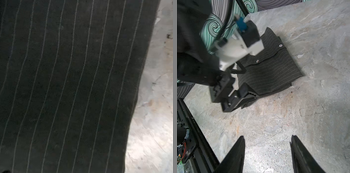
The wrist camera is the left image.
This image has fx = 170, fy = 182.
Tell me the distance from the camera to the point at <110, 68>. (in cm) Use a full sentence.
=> In this image, the depth of the point at <110, 68> is roughly 13.9 centimeters.
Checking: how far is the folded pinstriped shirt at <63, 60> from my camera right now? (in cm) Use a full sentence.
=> The folded pinstriped shirt at <63, 60> is at a depth of 14.4 centimeters.
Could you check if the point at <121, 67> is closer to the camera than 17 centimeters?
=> yes
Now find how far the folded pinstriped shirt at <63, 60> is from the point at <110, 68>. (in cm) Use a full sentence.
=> The real-world distance between the point at <110, 68> and the folded pinstriped shirt at <63, 60> is approximately 4.1 centimeters.
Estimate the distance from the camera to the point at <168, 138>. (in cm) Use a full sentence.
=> The camera is separated from the point at <168, 138> by 15.5 centimeters.
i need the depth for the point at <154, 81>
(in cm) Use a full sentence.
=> Measured from the camera, the point at <154, 81> is 15.0 centimeters away.
